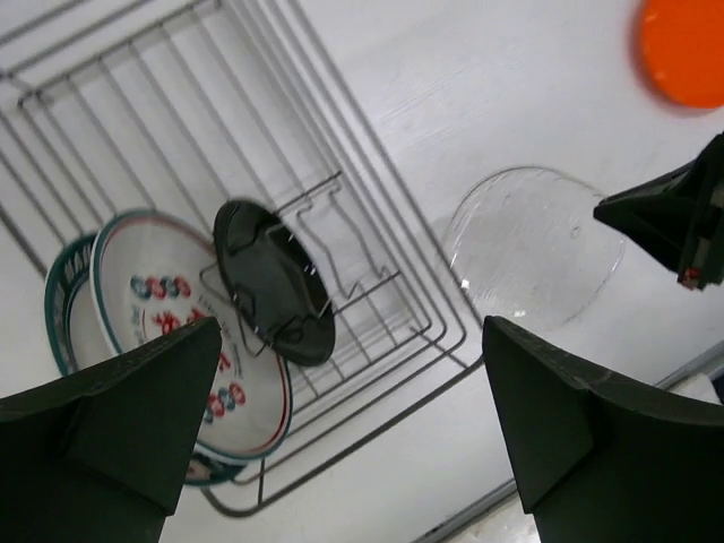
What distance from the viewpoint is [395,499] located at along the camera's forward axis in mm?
466

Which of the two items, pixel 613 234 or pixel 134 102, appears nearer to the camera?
pixel 134 102

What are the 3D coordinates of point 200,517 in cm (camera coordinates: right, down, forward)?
(-16.5, 24.0, 43.9)

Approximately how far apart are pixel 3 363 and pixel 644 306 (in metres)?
0.650

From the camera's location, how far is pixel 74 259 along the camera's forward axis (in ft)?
0.886

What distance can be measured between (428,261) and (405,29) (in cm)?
22.7

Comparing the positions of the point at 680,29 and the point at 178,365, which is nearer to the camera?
the point at 178,365

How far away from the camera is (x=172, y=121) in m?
0.404

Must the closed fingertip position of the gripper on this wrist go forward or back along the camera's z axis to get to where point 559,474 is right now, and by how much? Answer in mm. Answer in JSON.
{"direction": "back", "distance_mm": 58}

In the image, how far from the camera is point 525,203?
18.07 inches

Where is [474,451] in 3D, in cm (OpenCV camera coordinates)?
(11.8, 18.7, 47.4)

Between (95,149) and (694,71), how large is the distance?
1.996 feet

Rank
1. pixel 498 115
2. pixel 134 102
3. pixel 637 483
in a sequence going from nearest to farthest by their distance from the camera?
1. pixel 637 483
2. pixel 134 102
3. pixel 498 115

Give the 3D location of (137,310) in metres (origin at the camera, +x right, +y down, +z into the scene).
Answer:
(-0.148, 0.021, 0.286)

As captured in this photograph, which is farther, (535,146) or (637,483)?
(535,146)

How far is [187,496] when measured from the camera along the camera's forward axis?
1.429ft

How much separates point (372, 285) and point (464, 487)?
242mm

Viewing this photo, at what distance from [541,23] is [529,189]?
16.8cm

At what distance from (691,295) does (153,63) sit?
2.000 ft

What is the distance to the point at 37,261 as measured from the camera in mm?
399

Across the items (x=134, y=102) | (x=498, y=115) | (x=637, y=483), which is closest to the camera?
(x=637, y=483)

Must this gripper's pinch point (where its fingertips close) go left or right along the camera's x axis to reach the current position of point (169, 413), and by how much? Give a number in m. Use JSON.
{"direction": "left", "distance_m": 0.045}

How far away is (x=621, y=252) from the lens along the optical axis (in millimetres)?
479

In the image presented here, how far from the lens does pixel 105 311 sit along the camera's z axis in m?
0.235

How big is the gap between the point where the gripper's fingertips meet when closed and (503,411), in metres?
0.056

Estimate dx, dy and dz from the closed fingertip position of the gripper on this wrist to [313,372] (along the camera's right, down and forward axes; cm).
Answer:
(-4.5, 7.8, 29.1)

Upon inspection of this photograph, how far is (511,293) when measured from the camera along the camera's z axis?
0.465 meters
